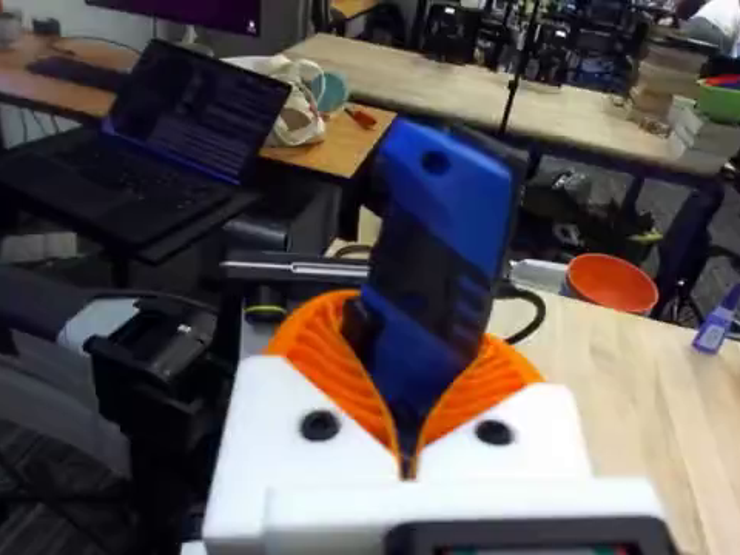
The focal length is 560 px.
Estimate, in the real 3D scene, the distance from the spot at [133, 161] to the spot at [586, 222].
215.8 centimetres.
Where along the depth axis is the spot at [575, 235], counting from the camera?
263.4 centimetres.
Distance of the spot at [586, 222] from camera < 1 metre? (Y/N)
N.
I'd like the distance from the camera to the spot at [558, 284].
103.6 centimetres.
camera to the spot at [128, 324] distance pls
37.3 centimetres.
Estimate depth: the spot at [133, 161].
96.3 centimetres.
